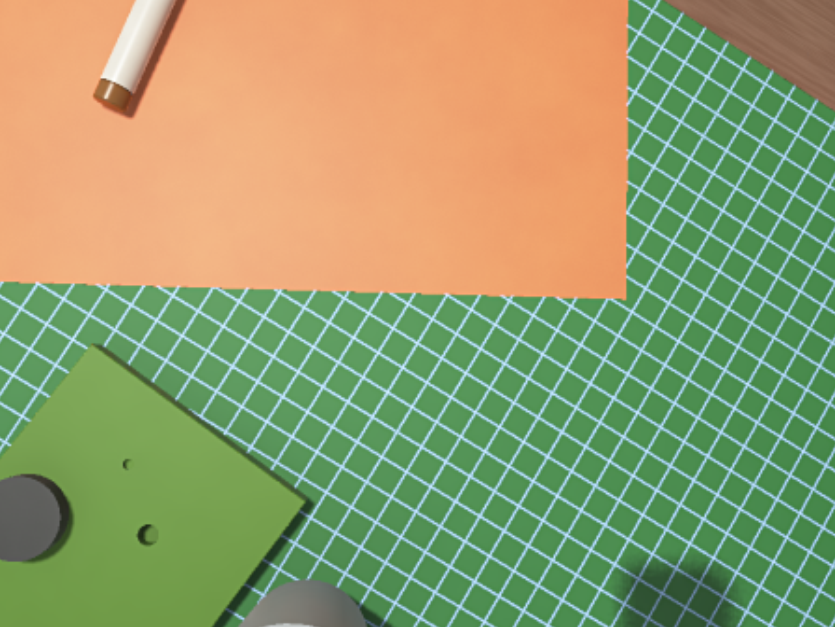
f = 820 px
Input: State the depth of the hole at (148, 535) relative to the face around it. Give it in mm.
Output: 8
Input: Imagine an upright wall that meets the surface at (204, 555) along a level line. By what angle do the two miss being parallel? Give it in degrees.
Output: 90
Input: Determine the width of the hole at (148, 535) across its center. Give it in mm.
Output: 11
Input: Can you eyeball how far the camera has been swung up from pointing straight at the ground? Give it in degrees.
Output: 5
